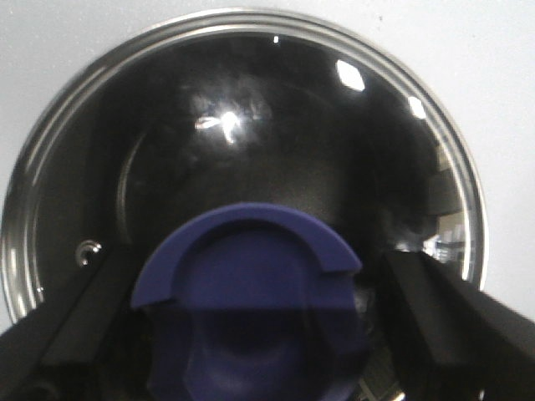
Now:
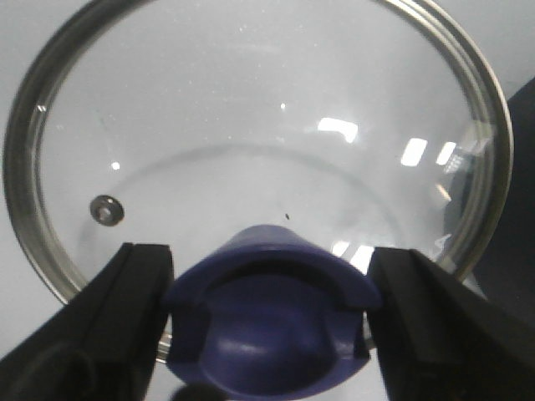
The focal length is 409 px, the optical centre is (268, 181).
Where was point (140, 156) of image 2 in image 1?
out of view
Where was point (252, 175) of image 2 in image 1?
out of view
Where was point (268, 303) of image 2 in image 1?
moved
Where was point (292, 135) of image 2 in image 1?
out of view
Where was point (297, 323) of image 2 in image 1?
moved
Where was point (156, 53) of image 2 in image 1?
out of view
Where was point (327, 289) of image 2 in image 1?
on the gripper
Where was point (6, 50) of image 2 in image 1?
out of view
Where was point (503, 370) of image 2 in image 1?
on the gripper
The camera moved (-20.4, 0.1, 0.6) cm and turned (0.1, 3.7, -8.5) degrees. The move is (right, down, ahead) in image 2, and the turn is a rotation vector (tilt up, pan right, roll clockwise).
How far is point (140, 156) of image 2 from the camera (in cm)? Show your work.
Same point in image 1: out of view, so can't triangulate
Depth by eye ≈ 20.3 cm
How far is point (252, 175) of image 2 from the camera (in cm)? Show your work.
Same point in image 1: out of view, so can't triangulate
Depth by eye ≈ 21.0 cm
